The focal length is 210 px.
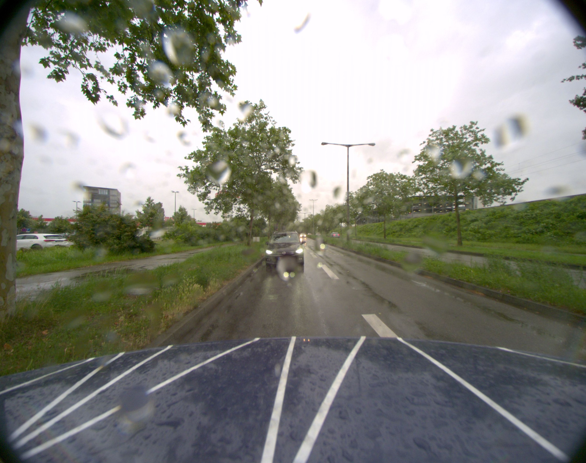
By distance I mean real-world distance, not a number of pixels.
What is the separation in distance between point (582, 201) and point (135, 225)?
43.4 m

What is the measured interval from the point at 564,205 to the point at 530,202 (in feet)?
30.4

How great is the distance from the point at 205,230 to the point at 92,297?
2266 centimetres

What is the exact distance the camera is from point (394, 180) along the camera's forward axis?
30.3 metres

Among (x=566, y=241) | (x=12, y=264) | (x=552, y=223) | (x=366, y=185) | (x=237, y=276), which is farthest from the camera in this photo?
(x=366, y=185)

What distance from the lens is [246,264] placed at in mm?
9944

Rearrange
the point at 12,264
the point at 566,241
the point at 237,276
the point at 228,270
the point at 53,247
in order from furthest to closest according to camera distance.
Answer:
1. the point at 566,241
2. the point at 53,247
3. the point at 12,264
4. the point at 228,270
5. the point at 237,276

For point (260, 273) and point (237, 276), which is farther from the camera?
point (260, 273)

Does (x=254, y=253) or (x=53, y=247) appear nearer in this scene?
(x=254, y=253)

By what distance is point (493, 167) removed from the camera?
14.6 meters

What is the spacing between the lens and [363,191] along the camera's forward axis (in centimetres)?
3367

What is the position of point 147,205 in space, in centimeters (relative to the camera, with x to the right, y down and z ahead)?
(-1940, -373, 2723)

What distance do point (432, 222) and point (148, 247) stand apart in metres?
50.1

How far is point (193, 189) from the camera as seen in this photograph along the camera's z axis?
1354 cm

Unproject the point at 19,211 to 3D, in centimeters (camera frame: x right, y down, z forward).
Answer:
(-4360, -360, 3262)

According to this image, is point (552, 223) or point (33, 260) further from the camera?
point (552, 223)

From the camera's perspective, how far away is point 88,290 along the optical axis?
4.75 metres

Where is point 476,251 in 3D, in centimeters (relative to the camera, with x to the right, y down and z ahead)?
(1336, 128, 1512)

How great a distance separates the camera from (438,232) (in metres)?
39.3

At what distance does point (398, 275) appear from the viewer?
302 inches

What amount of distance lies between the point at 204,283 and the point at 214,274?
75.7 inches

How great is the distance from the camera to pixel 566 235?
66.6 feet

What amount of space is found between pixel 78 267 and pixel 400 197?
34654 mm
